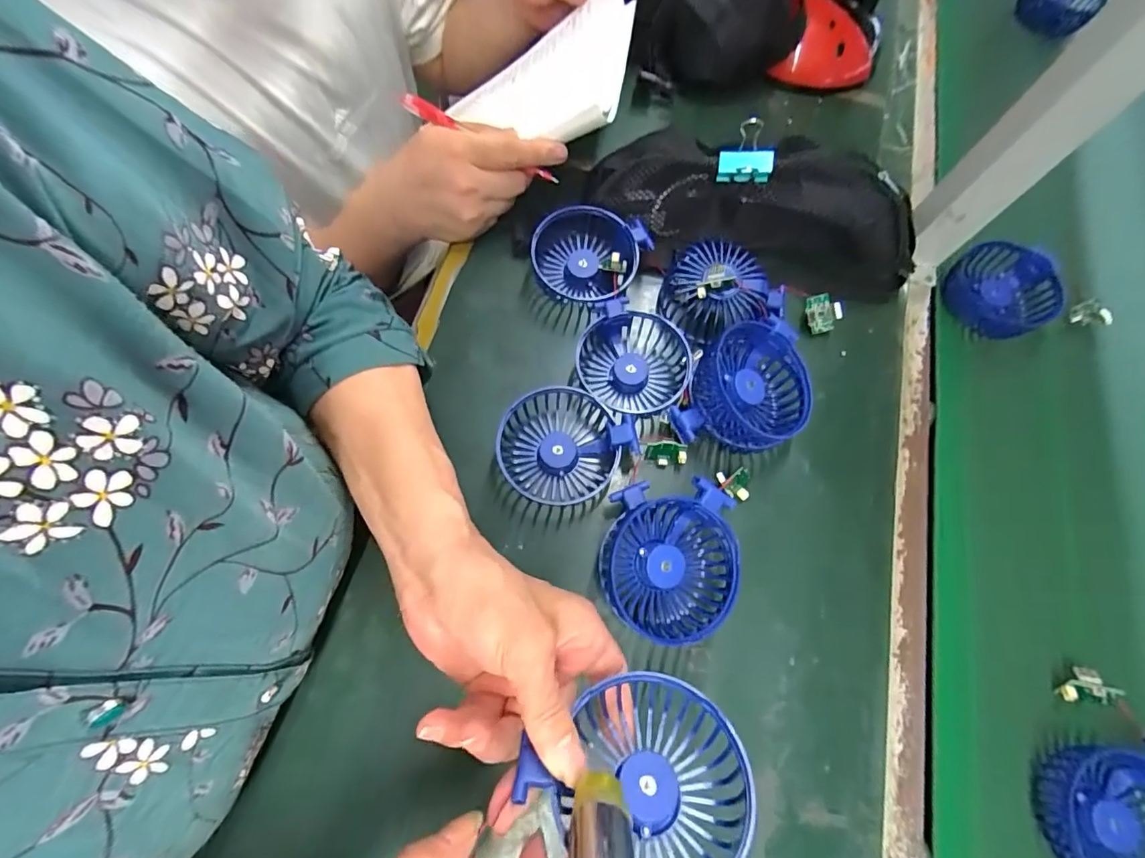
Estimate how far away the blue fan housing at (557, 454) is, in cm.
37.6
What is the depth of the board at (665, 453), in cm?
37.7
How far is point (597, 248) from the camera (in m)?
0.412
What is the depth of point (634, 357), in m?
0.389
